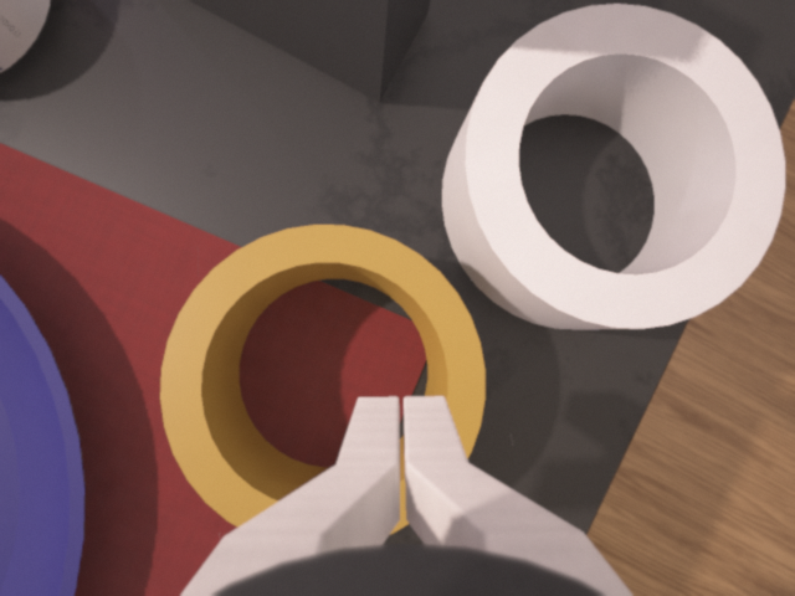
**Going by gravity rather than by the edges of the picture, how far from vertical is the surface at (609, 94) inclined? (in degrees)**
0 deg

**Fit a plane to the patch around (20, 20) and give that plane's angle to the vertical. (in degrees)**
0 deg

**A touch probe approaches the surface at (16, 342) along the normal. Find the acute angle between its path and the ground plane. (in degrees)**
58 deg

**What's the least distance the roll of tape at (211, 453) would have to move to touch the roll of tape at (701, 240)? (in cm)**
2 centimetres

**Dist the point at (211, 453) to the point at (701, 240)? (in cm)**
18 centimetres

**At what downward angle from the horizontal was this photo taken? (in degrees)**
84 deg

